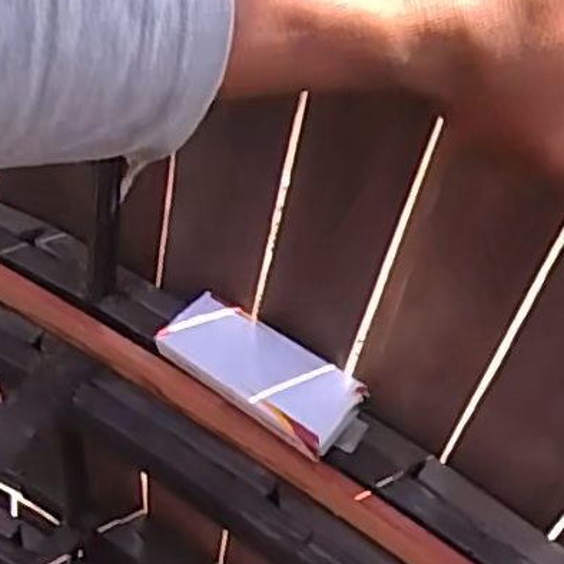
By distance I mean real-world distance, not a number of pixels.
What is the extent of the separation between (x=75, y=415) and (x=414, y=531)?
0.767 ft

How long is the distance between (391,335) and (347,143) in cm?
12.4

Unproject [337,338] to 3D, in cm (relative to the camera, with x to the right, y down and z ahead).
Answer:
(3.4, 3.5, 52.9)

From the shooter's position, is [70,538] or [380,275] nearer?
[380,275]

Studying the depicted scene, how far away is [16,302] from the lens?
2.001ft

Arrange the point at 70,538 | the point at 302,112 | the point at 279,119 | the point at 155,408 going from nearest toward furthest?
the point at 302,112
the point at 279,119
the point at 155,408
the point at 70,538

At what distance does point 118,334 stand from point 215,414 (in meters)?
0.087

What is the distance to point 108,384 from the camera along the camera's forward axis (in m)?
0.590

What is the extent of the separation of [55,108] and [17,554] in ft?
1.953

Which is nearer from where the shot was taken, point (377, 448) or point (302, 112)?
point (302, 112)

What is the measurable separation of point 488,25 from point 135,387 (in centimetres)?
37.4

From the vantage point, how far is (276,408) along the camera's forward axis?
51.2cm

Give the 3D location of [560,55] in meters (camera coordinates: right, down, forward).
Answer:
(0.096, -0.078, 0.300)

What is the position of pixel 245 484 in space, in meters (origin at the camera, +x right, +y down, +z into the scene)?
(-0.024, 0.132, 0.554)

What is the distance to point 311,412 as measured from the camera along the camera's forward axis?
509 millimetres

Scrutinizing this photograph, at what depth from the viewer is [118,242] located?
61.1 cm

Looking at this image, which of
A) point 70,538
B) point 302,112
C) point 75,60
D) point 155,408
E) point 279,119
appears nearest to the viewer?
point 75,60

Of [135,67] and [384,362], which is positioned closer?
[135,67]

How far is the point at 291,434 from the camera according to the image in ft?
1.698

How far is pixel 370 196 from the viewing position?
46.8 centimetres

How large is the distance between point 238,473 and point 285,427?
0.063 metres

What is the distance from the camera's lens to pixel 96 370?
0.596 meters

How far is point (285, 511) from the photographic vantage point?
54.0cm
